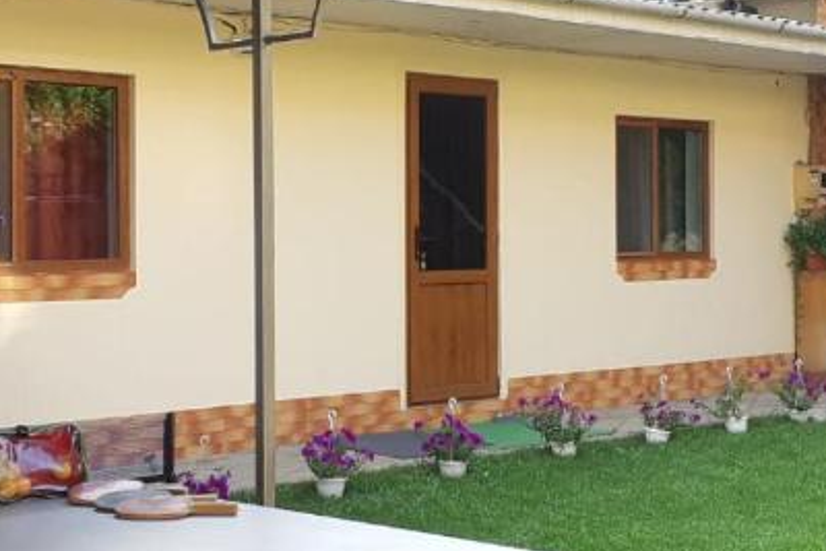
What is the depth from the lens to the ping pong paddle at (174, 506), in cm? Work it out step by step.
Edges: (109, 510), (237, 502)
Actual size across the line of sight ~ 32.7 cm
Apparent size = sqrt((237 - 109)**2 + (510 - 502)**2) = 128 px
Focal length ~ 1630 px
Depth = focal length * actual size / apparent size = 1630 * 32.7 / 128 = 416.4 cm
